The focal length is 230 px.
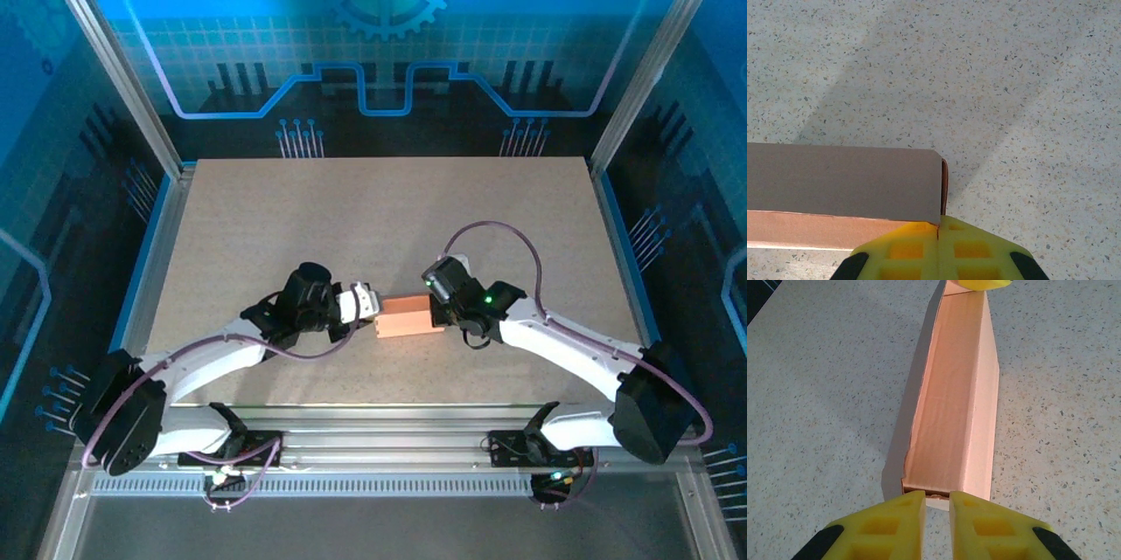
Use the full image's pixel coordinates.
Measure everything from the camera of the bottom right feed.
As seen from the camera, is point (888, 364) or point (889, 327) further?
point (889, 327)

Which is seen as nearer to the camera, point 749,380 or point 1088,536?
point 1088,536

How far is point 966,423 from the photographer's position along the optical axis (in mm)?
120

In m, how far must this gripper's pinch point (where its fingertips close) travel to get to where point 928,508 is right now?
0.128

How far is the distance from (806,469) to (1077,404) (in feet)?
0.999

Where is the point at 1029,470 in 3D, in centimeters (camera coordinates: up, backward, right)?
(-4.5, -20.1, 8.4)

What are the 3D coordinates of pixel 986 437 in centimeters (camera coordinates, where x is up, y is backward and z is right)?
(-1.3, -16.4, 3.8)

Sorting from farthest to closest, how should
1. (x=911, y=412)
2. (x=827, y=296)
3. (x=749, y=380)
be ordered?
(x=827, y=296) > (x=749, y=380) > (x=911, y=412)

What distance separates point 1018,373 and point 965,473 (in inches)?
6.85

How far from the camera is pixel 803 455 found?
0.927ft

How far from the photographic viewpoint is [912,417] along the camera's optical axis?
0.399 ft

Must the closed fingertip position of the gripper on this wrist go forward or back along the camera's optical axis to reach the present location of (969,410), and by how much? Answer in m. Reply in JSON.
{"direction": "forward", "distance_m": 0.031}

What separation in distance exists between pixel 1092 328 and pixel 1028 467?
6.81 inches

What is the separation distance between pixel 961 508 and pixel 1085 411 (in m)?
0.193

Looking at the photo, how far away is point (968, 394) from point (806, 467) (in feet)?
0.778

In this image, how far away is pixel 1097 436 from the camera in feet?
0.647

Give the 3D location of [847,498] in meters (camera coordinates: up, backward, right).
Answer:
(-0.084, -0.240, -0.091)

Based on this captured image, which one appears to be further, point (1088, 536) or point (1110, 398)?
point (1110, 398)

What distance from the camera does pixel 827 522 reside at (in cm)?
23.5

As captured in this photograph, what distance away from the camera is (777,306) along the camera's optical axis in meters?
0.483

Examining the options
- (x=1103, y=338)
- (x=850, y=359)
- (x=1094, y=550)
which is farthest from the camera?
(x=850, y=359)

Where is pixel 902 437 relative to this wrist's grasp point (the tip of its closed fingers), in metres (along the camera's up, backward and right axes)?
(0.024, -0.029, -0.018)

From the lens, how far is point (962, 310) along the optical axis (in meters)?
0.165

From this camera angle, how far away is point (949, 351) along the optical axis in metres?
0.142

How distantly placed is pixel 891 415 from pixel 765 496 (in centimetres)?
18.3

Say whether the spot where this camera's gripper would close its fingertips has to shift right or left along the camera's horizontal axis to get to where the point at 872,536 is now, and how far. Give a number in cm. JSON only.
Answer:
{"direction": "left", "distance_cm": 1.7}

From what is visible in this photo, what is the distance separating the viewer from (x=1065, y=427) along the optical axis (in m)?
0.208
